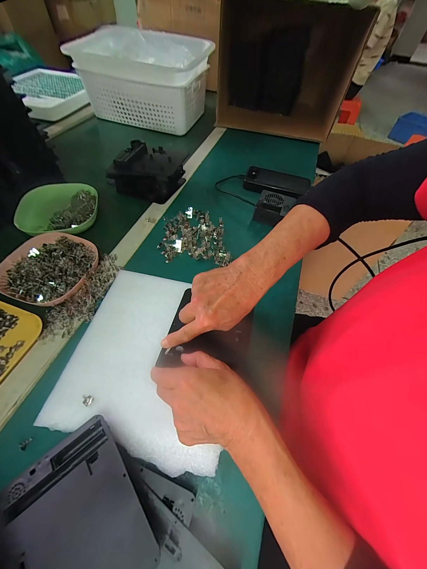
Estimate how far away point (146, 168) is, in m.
0.47
